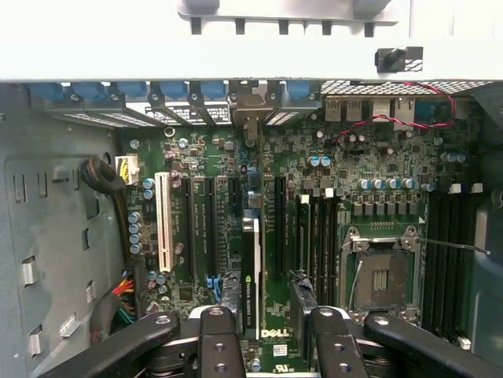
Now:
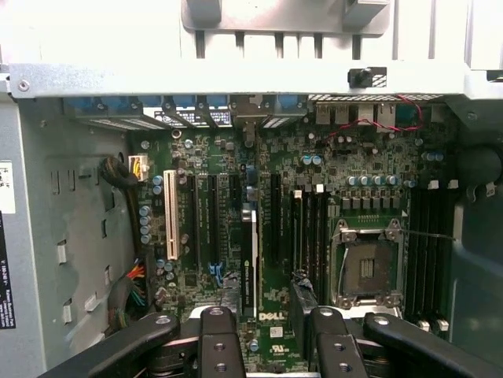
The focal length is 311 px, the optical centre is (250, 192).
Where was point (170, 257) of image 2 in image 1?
[162, 269]
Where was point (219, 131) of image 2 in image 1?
[217, 129]
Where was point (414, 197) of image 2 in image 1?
[433, 202]
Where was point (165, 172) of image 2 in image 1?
[157, 174]
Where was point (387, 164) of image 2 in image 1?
[403, 166]
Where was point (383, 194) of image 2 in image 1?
[398, 199]
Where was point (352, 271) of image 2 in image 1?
[364, 283]
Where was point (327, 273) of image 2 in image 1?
[336, 286]
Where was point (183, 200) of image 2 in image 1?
[177, 205]
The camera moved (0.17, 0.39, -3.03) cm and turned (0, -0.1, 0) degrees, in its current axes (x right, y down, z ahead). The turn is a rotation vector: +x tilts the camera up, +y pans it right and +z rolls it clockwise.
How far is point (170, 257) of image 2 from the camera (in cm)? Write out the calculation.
Match in image 1: (162, 269)
Lens distortion: small
Without the rotation = (162, 269) rotated by (0, 0.1, 0) degrees = (163, 269)
Parallax in y = 269 - 257 = 12 px
Pixels from centre = 269 - 192 = 77 px
Depth = (focal length * move down - pixels from centre * move ahead) / parallax = (311 * 0.39 - 77 * (-3.03)) / 12 = (121.29 - (-233.31)) / 12 = 354.6 / 12 = 29.6 cm
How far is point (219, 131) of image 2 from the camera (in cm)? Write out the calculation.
Match in image 1: (217, 129)
Lens distortion: small
Without the rotation = (217, 129) rotated by (0, 0.1, 0) degrees = (218, 129)
Parallax in y = 129 - 131 = -2 px, too small to triangulate
Depth by eye ≈ 30.0 cm
